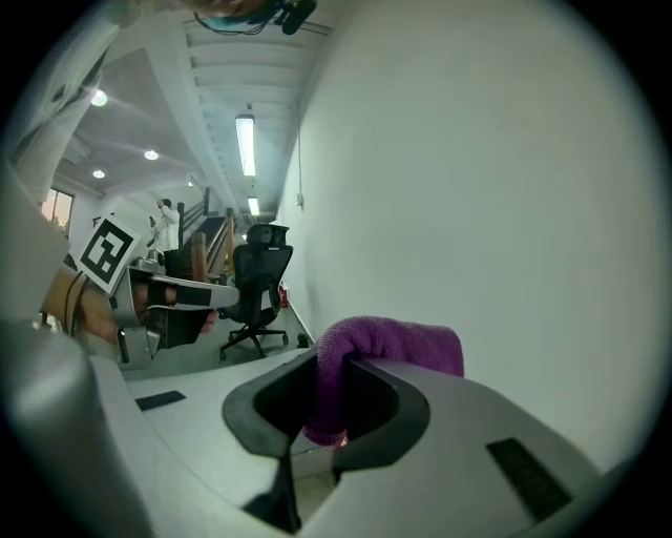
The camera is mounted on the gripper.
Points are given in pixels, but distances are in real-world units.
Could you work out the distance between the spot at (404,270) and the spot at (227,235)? 3.690 metres
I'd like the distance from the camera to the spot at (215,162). 1.851 metres
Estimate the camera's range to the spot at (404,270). 0.383 metres
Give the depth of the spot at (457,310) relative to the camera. 0.257 metres
